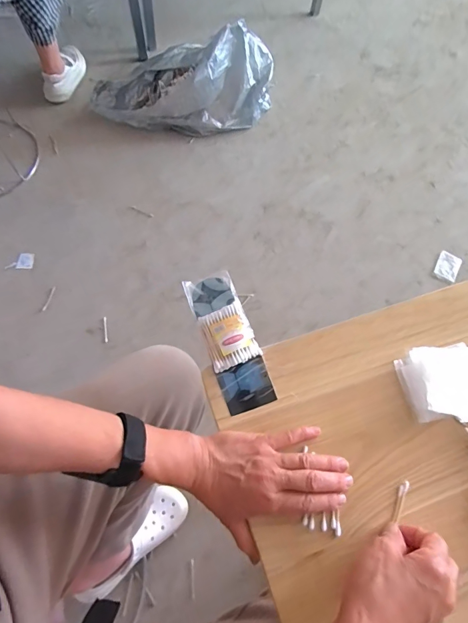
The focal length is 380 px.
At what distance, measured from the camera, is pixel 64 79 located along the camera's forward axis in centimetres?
127.8

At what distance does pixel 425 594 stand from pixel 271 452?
17.2cm

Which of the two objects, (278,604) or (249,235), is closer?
(278,604)

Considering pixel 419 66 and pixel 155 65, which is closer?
pixel 155 65

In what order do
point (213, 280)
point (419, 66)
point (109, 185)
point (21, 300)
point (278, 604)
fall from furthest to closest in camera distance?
point (419, 66), point (109, 185), point (21, 300), point (213, 280), point (278, 604)

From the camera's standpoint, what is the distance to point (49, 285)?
104.9 centimetres

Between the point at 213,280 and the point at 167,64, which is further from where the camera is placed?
the point at 167,64

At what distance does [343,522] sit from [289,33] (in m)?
1.75

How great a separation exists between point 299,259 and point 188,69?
764 mm

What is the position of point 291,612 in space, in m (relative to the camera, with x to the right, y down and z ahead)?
(0.055, 0.292, 0.364)

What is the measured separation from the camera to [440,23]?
156.5 centimetres

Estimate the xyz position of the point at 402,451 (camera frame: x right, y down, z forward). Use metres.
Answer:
(0.195, 0.163, 0.437)

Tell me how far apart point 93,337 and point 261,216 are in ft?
2.02

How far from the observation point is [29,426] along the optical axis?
0.30 meters

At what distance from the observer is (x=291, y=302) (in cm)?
107.3

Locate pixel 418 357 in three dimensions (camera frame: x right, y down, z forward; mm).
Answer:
(230, 58, 469)

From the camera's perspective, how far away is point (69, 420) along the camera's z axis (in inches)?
12.90

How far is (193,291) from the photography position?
497 mm

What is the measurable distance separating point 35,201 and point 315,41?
1.26 meters

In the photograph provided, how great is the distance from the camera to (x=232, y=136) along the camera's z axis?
1302 millimetres

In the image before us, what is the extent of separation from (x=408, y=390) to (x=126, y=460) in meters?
0.33

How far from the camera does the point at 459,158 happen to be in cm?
132.5

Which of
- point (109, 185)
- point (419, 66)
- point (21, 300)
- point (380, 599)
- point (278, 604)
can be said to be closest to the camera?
point (380, 599)
